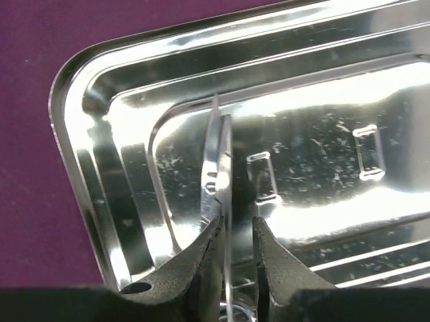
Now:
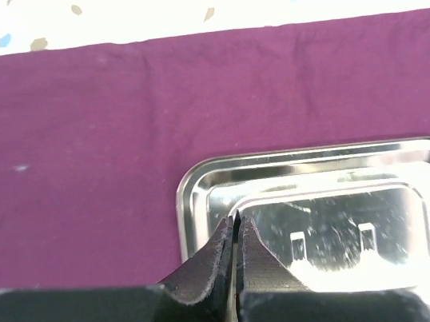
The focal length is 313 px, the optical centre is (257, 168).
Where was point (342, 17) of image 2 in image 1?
out of view
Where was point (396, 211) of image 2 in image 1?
[413, 102]
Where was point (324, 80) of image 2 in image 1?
out of view
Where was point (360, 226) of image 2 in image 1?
[356, 132]
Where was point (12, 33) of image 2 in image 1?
out of view
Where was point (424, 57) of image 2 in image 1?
out of view
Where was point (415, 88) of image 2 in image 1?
out of view
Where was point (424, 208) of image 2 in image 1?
out of view
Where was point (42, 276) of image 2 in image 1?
out of view
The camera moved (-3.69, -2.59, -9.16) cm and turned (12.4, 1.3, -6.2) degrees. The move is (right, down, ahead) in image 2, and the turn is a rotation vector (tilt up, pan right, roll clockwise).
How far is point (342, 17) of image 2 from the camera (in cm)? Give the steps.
Match in image 1: out of view, so can't triangulate
Estimated depth: about 26.9 cm
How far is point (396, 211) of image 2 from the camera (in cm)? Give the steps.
Match in image 1: (413, 102)
Lens distortion: small
Without the rotation = (413, 102) rotated by (-12.4, -1.3, 6.2) degrees = (404, 187)
Disparity in y = 187 - 211 = -24 px
Pixels from centre = 187 - 168 = 19 px
Depth = (focal length * move down - pixels from centre * move ahead) / disparity = (313 * (-2.59) - 19 * (-9.16)) / (-24) = (-810.67 - (-174.04)) / (-24) = -636.63 / (-24) = 26.5 cm
